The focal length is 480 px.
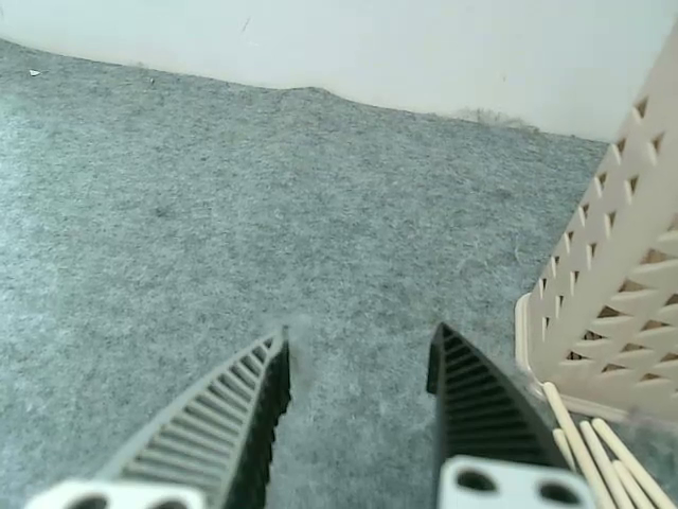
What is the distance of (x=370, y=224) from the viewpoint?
298mm

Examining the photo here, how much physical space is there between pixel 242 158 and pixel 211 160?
2.0 centimetres

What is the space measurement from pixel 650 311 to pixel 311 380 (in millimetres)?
141

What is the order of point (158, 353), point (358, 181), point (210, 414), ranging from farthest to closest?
point (358, 181), point (158, 353), point (210, 414)

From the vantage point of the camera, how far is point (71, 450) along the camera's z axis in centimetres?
19.6

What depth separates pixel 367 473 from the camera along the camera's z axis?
0.204 metres

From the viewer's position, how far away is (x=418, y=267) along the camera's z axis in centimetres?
28.0

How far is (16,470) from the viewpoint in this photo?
0.188 meters

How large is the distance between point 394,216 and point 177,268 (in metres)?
0.135

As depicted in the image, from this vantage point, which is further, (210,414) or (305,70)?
(305,70)

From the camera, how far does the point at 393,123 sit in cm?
36.5

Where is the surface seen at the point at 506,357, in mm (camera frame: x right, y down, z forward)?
(91, 55, 250)

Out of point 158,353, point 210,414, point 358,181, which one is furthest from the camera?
point 358,181

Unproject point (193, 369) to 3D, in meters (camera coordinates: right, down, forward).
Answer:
(-0.065, 0.055, 0.226)

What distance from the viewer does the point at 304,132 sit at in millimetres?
347

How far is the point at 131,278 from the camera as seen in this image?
0.255 meters

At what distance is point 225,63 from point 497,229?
0.248 metres

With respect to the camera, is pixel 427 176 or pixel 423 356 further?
pixel 427 176

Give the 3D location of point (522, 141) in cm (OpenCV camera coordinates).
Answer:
(14.7, -8.5, 37.1)

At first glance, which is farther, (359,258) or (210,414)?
(359,258)

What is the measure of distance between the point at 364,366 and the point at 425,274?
0.072m

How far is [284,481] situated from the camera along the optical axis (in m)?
0.194

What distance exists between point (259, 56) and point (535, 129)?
23.0 cm
